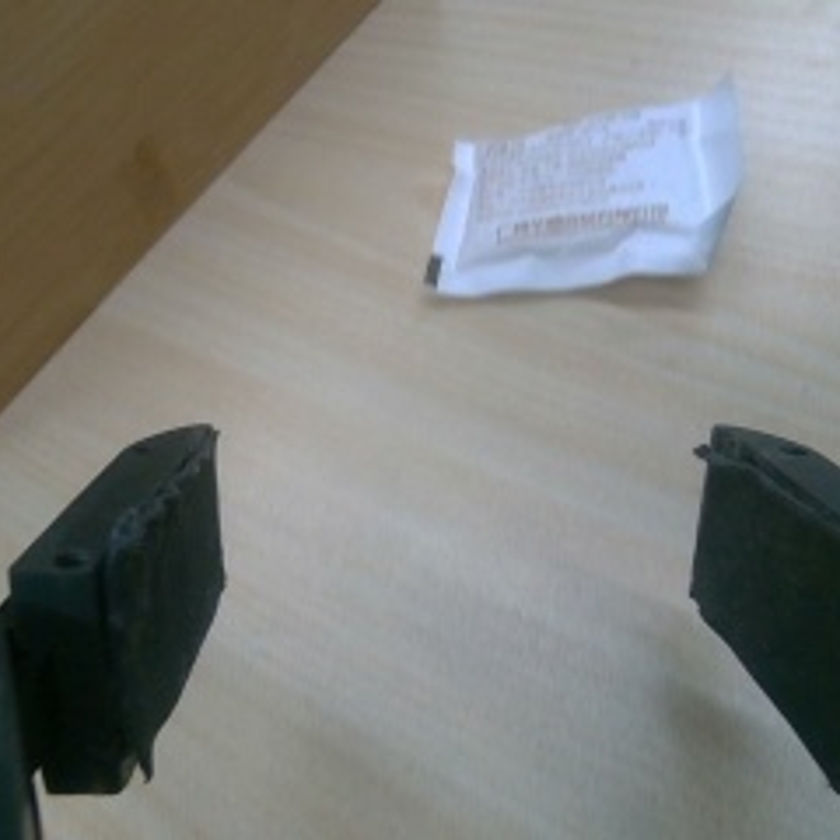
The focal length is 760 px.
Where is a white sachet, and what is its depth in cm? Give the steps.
Position in the image: (589, 194)
Edge pixels: (441, 209), (739, 173)
Size in the image = √((739 − 441)² + (209 − 173)²) = 300 px
True size ≈ 6.4 cm
Depth = focal length × true size / size in the image = 760 × 6.4 / 300 = 16.2 cm
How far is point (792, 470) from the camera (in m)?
0.08
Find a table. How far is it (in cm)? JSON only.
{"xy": [386, 456], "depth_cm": 15.1}
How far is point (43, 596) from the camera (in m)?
0.06
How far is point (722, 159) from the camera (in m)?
0.16
